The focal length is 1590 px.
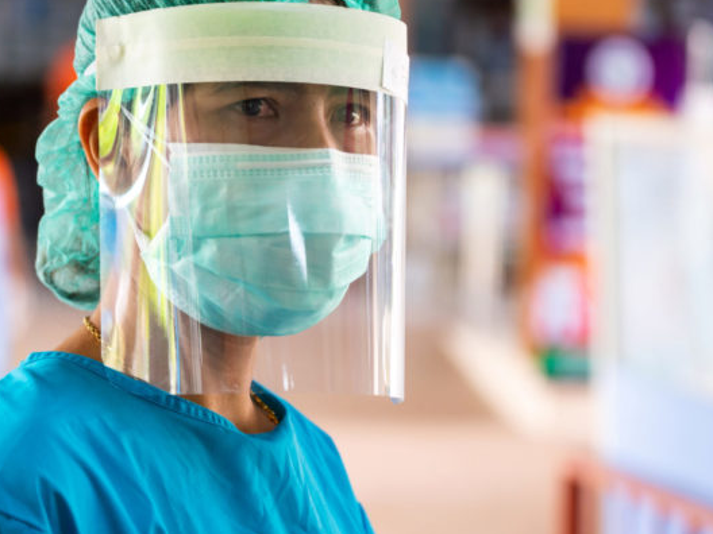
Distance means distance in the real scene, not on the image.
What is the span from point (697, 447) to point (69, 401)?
2.73 m

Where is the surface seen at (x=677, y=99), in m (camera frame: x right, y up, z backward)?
(1.59, 0.83, -7.97)

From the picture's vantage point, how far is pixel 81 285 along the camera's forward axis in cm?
141

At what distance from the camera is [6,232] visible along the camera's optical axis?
6113 mm

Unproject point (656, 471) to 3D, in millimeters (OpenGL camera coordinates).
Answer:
(731, -498, -3949)

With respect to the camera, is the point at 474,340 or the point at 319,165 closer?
the point at 319,165

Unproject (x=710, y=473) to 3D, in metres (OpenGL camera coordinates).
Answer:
(0.80, -0.47, -3.69)

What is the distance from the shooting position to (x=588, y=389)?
839 cm

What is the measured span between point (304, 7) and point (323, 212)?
17cm

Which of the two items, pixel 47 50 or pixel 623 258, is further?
pixel 47 50

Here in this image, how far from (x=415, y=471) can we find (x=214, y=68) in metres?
6.02

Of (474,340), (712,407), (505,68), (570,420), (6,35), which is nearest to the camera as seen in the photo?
(712,407)

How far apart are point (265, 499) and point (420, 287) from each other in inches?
494

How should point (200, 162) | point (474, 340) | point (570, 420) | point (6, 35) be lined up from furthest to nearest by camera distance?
point (6, 35) > point (474, 340) > point (570, 420) > point (200, 162)

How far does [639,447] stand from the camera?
403 centimetres

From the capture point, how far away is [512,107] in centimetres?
1965

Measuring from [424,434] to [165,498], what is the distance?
270 inches

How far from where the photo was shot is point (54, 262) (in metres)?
1.41

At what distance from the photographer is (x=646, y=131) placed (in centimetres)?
397

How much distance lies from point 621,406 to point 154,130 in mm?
3002

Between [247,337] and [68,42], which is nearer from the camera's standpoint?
[247,337]

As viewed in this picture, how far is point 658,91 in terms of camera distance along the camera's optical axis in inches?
312

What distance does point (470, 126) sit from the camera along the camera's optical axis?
1553 centimetres
